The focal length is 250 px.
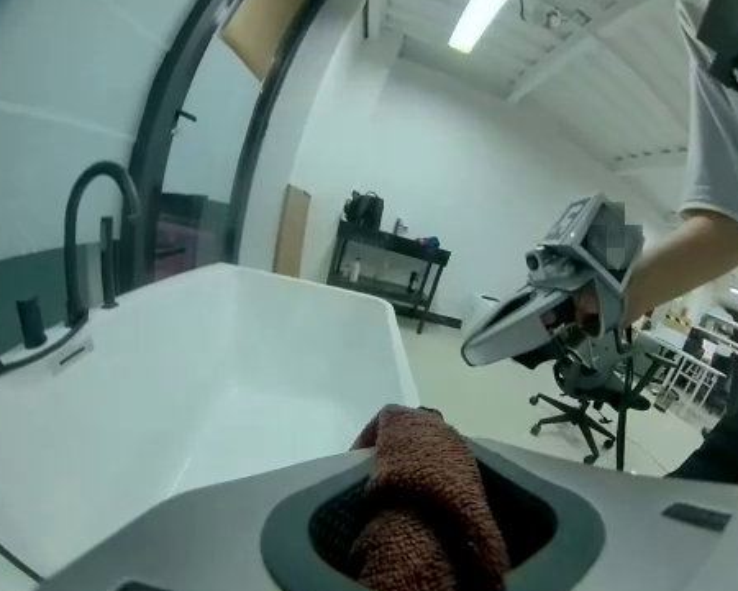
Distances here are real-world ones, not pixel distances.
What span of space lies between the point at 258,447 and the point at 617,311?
32.96 inches

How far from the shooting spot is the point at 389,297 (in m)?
1.805

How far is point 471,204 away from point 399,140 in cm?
80.7

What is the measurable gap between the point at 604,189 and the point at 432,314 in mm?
2444

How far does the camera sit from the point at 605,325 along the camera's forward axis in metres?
0.162

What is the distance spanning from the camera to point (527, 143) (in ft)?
6.166

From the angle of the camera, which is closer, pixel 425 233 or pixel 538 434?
pixel 538 434

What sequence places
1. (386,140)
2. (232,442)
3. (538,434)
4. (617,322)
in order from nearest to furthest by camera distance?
(617,322), (232,442), (538,434), (386,140)

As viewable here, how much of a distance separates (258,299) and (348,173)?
4.455ft

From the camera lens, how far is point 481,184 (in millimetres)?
1969

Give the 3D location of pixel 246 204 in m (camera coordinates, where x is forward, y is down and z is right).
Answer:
(1.418, -0.536, -0.721)

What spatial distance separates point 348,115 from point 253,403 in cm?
195.4

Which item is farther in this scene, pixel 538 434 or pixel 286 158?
pixel 286 158

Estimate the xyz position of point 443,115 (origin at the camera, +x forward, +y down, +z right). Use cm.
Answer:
(185.1, -155.4, 56.2)

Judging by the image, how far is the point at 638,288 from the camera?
0.545ft

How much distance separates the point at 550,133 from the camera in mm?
1847

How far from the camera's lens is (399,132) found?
6.148 feet

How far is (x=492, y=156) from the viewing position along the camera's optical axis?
191.6 centimetres

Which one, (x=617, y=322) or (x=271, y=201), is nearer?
(x=617, y=322)

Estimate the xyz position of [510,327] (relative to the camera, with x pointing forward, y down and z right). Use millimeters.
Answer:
(193, 26, 123)

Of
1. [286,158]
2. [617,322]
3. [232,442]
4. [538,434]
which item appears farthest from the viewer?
[286,158]

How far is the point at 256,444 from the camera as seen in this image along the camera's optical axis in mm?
634

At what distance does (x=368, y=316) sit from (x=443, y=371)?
828mm
